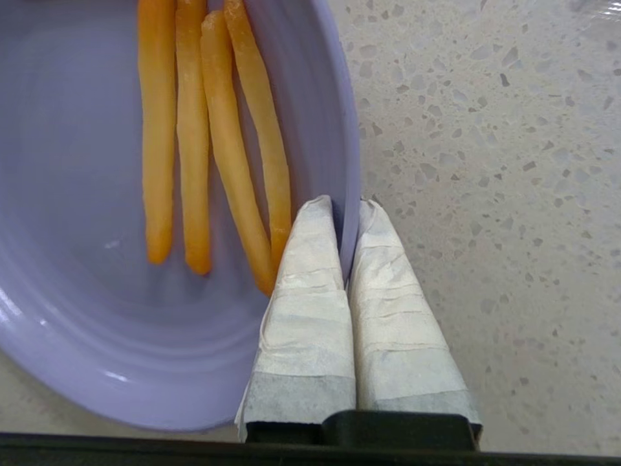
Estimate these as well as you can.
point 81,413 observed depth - 21.6 cm.
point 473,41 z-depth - 14.0 cm.
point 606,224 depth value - 14.8 cm.
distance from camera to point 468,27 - 13.9 cm.
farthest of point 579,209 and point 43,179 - Point 43,179.
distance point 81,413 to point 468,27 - 25.2 cm.
